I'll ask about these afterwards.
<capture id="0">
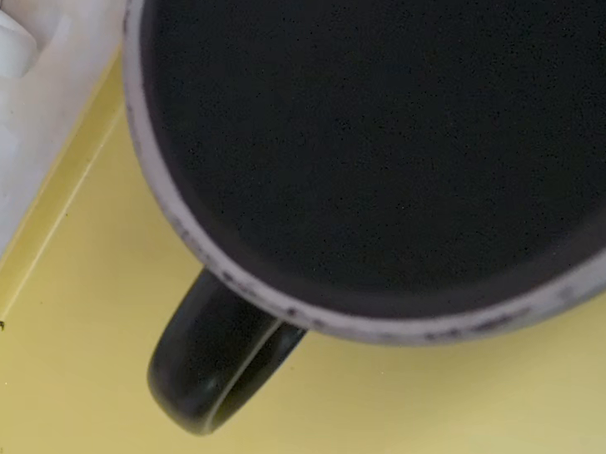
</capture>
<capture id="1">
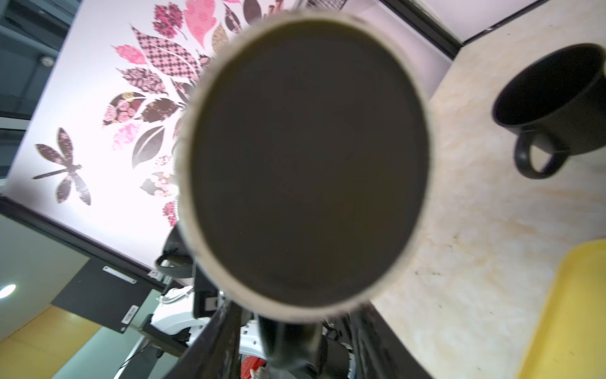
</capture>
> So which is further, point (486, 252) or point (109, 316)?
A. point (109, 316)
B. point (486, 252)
A
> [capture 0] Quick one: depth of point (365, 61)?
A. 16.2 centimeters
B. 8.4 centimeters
B
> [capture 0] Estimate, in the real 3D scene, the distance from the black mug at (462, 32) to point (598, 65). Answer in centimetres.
1.5 centimeters
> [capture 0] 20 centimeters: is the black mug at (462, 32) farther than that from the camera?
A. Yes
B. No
B
